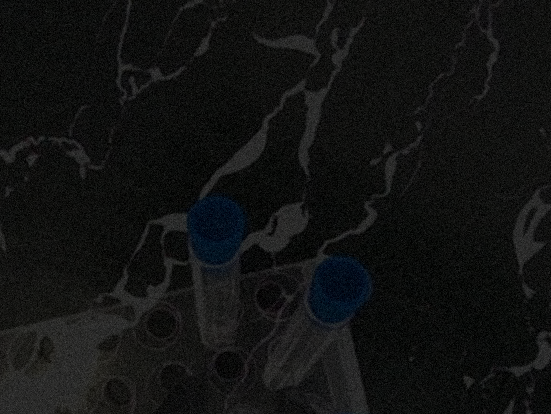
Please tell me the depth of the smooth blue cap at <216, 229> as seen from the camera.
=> 173 millimetres
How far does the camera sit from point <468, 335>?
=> 259 millimetres
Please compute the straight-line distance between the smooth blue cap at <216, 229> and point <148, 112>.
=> 99 millimetres
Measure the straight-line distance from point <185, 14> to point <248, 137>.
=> 48 millimetres
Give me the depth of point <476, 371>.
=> 257 millimetres
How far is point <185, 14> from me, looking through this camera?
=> 266 millimetres
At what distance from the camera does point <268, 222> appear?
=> 258 millimetres
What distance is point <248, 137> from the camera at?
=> 262 millimetres
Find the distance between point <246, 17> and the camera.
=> 268 millimetres
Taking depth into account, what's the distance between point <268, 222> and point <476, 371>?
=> 91 millimetres
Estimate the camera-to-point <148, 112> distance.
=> 260 millimetres
